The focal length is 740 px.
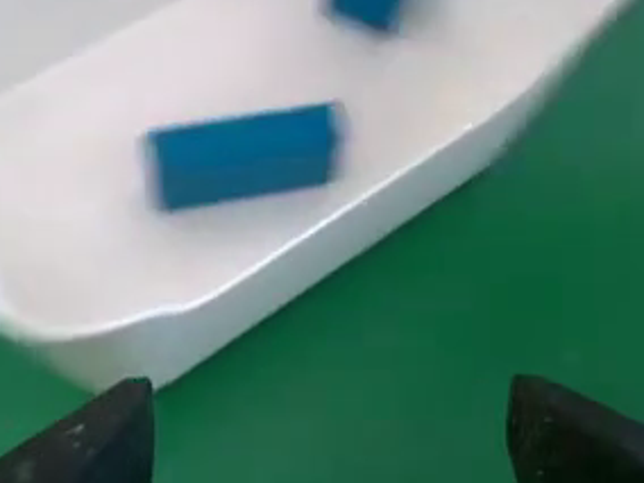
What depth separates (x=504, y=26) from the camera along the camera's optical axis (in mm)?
242

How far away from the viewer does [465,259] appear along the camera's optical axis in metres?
0.250

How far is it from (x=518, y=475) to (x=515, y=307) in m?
0.145

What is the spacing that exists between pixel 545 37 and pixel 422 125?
0.181 feet

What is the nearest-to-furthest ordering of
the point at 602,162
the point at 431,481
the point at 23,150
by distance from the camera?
the point at 431,481 < the point at 23,150 < the point at 602,162

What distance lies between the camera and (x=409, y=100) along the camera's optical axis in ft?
0.900

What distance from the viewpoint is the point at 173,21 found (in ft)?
0.913

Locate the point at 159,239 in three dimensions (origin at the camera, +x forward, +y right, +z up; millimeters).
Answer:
(236, -53, 1)

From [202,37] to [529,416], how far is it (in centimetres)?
21.6

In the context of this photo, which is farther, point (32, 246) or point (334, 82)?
point (334, 82)

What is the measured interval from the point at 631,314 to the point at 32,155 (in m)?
0.206

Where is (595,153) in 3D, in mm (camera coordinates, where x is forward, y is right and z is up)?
(278, 98, 32)

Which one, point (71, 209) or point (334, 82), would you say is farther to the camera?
point (334, 82)

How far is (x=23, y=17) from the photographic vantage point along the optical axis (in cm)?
24.0

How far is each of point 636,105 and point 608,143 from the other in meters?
0.023

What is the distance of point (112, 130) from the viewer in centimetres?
25.4

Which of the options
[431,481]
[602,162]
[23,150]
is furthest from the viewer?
[602,162]

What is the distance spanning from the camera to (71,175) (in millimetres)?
243

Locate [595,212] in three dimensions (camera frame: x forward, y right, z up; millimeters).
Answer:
(266, 94, 10)

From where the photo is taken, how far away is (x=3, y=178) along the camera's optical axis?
0.238 m

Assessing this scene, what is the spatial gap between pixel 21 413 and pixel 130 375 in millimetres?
55

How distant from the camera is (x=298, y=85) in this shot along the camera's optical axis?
27.2cm

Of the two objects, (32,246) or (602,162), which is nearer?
(32,246)
